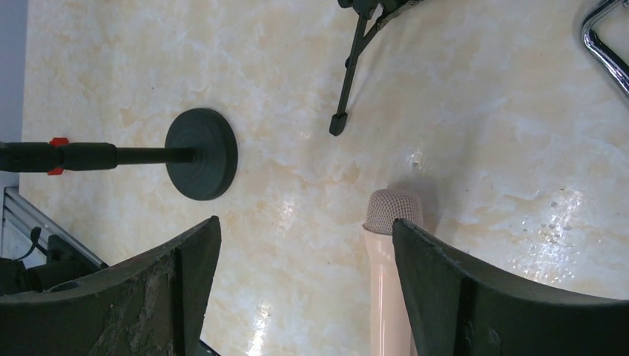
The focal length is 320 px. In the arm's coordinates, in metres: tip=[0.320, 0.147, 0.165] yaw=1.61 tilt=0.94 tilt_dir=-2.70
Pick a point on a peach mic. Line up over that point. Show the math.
Peach mic: pixel (389, 289)
Spot straight below the gripper: (376, 202)
Error right in the picture ≈ 0.008 m
Error up in the picture ≈ -0.069 m
Picture right, in the arm's axes = (cos(yaw), sin(yaw)) = (cos(1.61), sin(1.61)) = (-0.039, 0.999)
Picture up, in the arm's axes = (-sin(yaw), cos(yaw)) = (-0.999, -0.039)
Move = error right × picture right + error up × picture up = 0.008 × (-0.039, 0.999) + (-0.069) × (-0.999, -0.039) = (0.069, 0.011) m
New position = tip + move = (0.320, 0.147) + (0.069, 0.011) = (0.389, 0.158) m
Distance to move = √(0.069² + 0.011²) = 0.070 m
Lined up before moving (within 0.02 m)? 0.070 ≥ 0.02, so no
